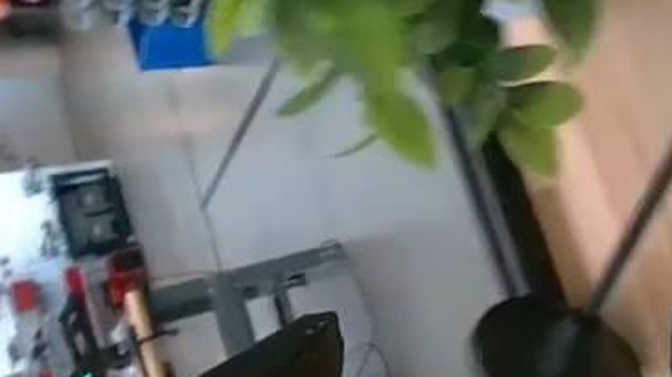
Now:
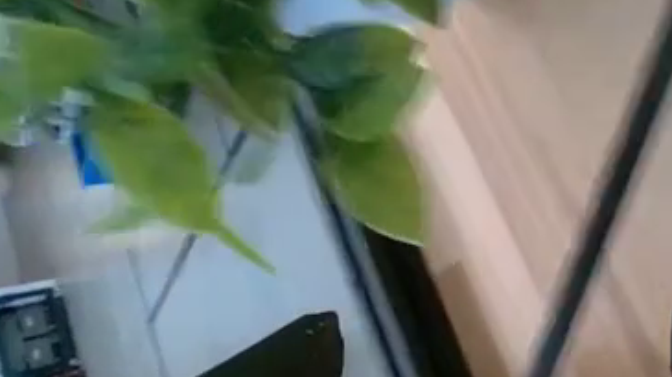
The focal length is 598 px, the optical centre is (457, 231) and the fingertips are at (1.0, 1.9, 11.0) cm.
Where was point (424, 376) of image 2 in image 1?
[521, 260]
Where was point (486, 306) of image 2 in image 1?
[572, 219]
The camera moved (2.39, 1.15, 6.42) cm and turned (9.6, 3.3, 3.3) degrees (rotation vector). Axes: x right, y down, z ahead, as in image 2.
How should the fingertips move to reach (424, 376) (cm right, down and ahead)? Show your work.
In image 1: (521, 260)
Lens distortion: small
Without the rotation = (521, 260) rotated by (-9.6, -3.3, -3.3) degrees = (492, 359)
Parallax in x = 492 - 424 = 68 px
Pixels from centre = 492 - 457 = 35 px
Depth = (focal length × move right - pixels from centre × move ahead) / parallax = (598 × 2.39 - 35 × 6.42) / 68 = (1429.22 - 224.7) / 68 = 1204.52 / 68 = 17.7 cm
Right of the camera = (x - centre x) × depth / focal length = (424 - 457) × 17.7 / 598 = -1.0 cm
Down from the camera = (y - centre y) × depth / focal length = (376 - 231) × 17.7 / 598 = 4.3 cm
Offset = (right, down, depth) - fingertips = (-1.0, 4.3, 17.7) - (1.0, 1.9, 11.0) = (-2.0, 2.4, 6.7) cm
If I closed now, would that point be between the fingertips? no
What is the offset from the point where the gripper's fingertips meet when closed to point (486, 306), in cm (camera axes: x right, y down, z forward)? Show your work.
In image 1: (572, 219)
Lens distortion: small
Without the rotation = (572, 219) rotated by (-9.6, -3.3, -3.3) degrees = (540, 314)
Parallax in x = 540 - 486 = 54 px
Pixels from centre = 540 - 457 = 83 px
Depth = (focal length × move right - pixels from centre × move ahead) / parallax = (598 × 2.39 - 83 × 6.42) / 54 = (1429.22 - 532.86) / 54 = 896.36 / 54 = 16.6 cm
Right of the camera = (x - centre x) × depth / focal length = (486 - 457) × 16.6 / 598 = 0.8 cm
Down from the camera = (y - centre y) × depth / focal length = (306 - 231) × 16.6 / 598 = 2.1 cm
Offset = (right, down, depth) - fingertips = (0.8, 2.1, 16.6) - (1.0, 1.9, 11.0) = (-0.2, 0.2, 5.6) cm
If I closed now, would that point be between the fingertips? no
